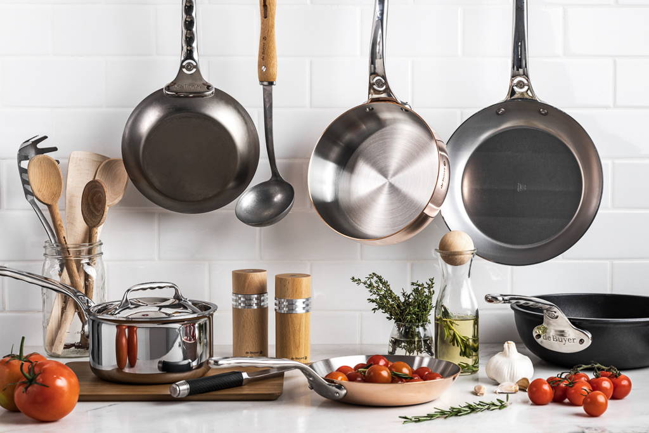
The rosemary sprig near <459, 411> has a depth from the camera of 1.36 metres.
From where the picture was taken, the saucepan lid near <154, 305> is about 1.45 metres away.
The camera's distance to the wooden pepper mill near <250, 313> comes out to 1.57 metres.
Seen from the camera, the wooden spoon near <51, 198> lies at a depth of 1.62 metres.
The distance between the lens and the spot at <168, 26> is 1.69 metres.
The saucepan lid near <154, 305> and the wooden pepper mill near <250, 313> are 0.17 metres apart.
